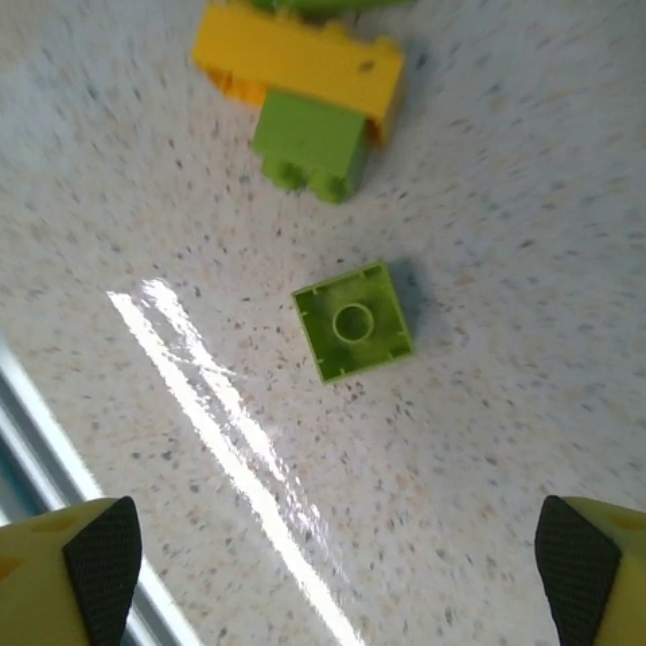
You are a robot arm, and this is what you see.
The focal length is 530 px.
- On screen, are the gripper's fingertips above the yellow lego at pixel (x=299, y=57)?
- No
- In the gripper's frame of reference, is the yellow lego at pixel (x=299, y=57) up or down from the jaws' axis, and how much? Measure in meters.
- 0.076 meters up
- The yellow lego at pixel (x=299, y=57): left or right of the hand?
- Left
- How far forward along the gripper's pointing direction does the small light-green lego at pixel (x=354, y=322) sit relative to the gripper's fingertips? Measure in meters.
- 0.087 meters
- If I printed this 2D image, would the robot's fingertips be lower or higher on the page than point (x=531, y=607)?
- Higher
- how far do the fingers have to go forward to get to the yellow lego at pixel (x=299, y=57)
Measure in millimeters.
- 107 millimeters
